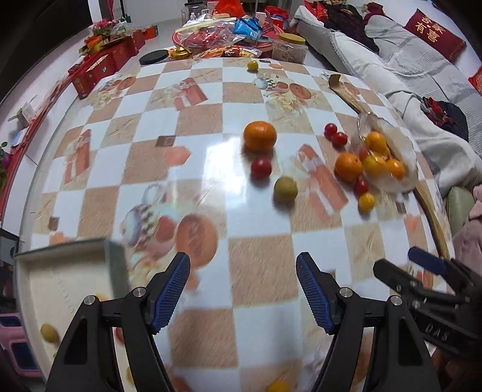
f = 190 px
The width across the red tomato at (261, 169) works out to 2 cm.
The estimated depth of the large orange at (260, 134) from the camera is 19 cm.
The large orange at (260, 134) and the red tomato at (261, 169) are 4 cm apart.
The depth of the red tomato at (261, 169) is 19 cm.
